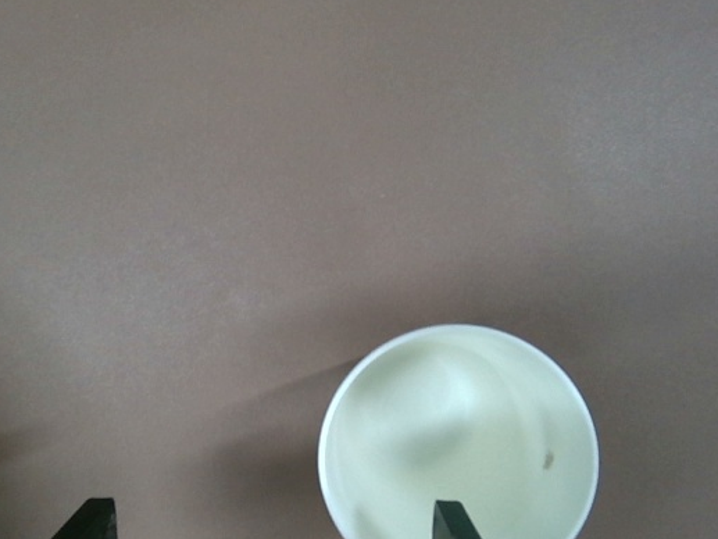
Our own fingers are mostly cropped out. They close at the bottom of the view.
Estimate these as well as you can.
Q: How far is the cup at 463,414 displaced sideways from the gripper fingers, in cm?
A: 7.4 centimetres to the right
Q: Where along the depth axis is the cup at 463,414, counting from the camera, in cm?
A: approx. 22.1 centimetres
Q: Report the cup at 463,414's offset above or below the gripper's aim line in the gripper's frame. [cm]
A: 2.1 centimetres up
